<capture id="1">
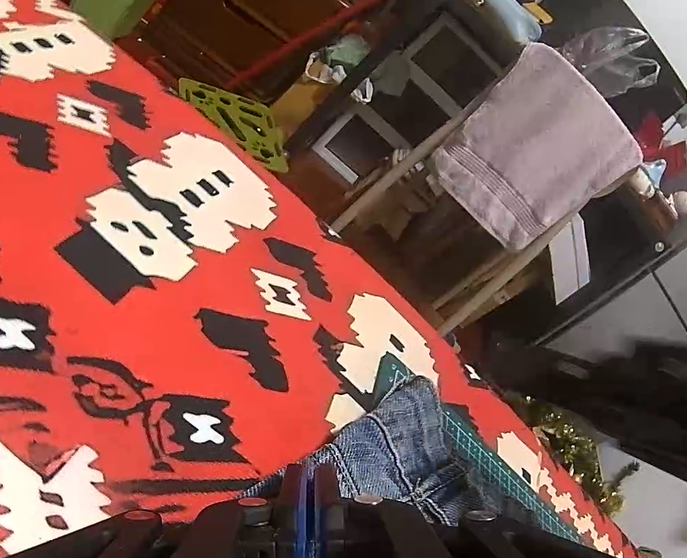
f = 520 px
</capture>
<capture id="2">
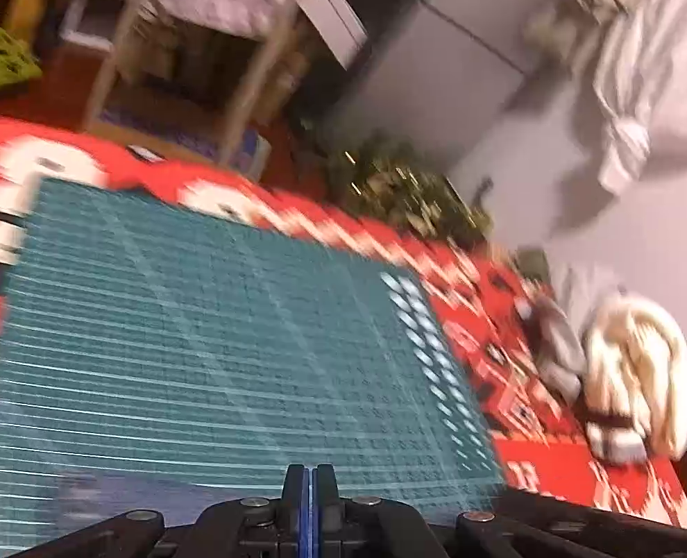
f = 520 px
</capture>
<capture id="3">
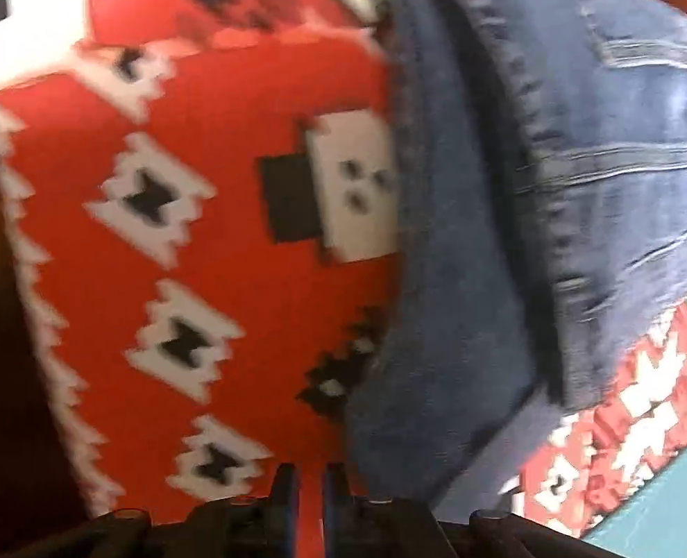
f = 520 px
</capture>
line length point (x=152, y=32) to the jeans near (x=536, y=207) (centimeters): 13.5
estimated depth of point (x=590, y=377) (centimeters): 18.8
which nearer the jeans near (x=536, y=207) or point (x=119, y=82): point (x=119, y=82)
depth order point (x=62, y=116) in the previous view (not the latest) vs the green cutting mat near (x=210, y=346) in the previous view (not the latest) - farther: point (x=62, y=116) in the previous view (not the latest)
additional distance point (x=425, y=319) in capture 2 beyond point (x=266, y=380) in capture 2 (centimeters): 12.8
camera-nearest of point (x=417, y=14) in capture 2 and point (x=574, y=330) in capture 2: point (x=574, y=330) in capture 2
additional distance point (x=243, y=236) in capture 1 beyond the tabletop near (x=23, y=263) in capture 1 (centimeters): 9.9
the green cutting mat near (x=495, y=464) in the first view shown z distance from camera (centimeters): 27.9
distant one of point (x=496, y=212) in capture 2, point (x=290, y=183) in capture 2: point (x=496, y=212) in capture 2
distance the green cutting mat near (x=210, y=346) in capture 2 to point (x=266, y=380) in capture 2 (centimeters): 3.4
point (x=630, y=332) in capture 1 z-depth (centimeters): 144.5
